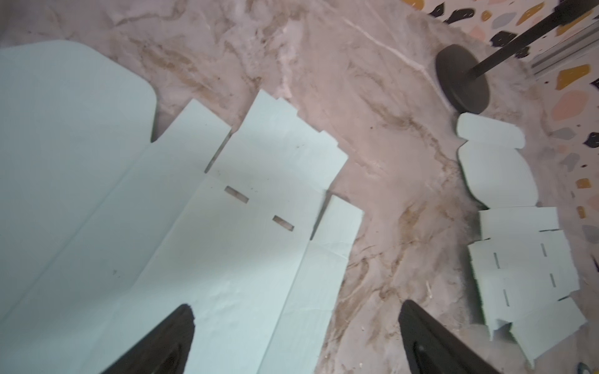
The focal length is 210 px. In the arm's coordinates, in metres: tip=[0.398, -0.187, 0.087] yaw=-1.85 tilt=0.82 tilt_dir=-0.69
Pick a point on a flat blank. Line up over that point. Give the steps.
Flat blank: pixel (226, 243)
Going straight down, the gripper lands at: (254, 293)
Error right in the image ≈ -0.024 m
Error up in the image ≈ 0.036 m
Image right, in the arm's axes = (cos(yaw), sin(yaw)) = (cos(-1.85), sin(-1.85)) = (-0.276, -0.961)
Image up, in the arm's axes = (-sin(yaw), cos(yaw)) = (0.961, -0.276)
Move = error right × image right + error up × image up = -0.024 × (-0.276, -0.961) + 0.036 × (0.961, -0.276) = (0.041, 0.013) m
Goal = tip + move = (0.398, -0.187) + (0.041, 0.013) = (0.439, -0.174) m
Distance to move = √(0.041² + 0.013²) = 0.043 m
Already lined up (within 0.02 m)? 0.043 ≥ 0.02, so no
